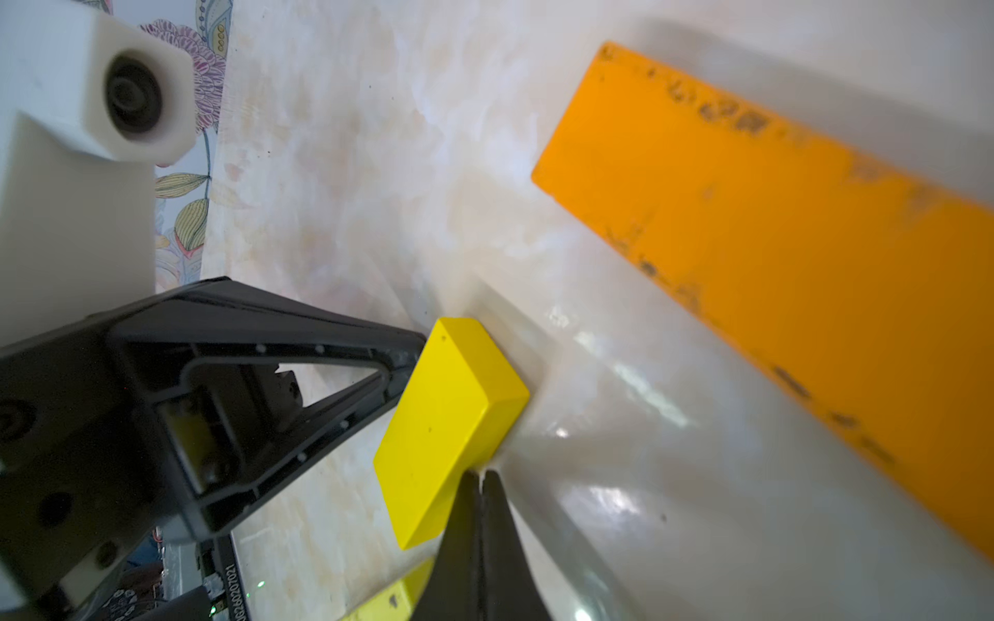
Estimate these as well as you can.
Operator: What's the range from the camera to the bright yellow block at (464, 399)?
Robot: About 3.3 inches.
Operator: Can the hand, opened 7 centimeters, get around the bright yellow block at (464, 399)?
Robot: Yes.
